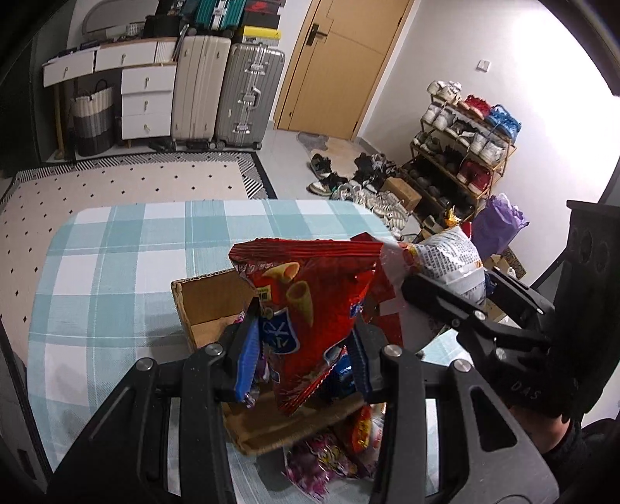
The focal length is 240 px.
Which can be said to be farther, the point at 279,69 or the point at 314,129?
the point at 314,129

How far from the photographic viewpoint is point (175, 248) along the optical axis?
38.4 centimetres

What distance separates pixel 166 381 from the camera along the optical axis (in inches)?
2.43

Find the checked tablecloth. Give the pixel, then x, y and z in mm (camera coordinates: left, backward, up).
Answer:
[116,252], at (340, -331, -11)

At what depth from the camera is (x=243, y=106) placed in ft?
4.92

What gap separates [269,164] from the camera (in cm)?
179.8

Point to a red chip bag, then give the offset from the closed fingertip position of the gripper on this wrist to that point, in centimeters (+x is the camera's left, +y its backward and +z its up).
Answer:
(310, 303), offset (-0.2, 3.3, 1.1)

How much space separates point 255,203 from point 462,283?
0.47 metres

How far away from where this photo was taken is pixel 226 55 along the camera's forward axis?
1158mm

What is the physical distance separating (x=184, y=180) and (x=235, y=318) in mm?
1373

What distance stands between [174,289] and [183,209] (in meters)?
0.30

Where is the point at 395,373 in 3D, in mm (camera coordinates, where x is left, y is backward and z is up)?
(-30, -69, -43)

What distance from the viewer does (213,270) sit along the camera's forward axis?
384 millimetres

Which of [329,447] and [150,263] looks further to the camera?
[150,263]

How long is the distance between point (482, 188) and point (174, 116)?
2319 millimetres

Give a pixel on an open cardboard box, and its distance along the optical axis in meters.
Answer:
[202, 307], 0.272 meters

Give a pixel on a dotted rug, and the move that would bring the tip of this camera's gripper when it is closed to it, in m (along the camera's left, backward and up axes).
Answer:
(136, 186), offset (1.093, -1.103, 0.422)

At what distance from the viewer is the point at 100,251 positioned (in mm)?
317

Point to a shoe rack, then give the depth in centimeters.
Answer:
(464, 147), 137.7 centimeters

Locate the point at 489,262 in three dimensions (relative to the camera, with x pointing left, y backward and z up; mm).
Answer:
(-1236, -1255, -109)

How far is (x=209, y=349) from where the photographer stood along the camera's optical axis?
0.251ft
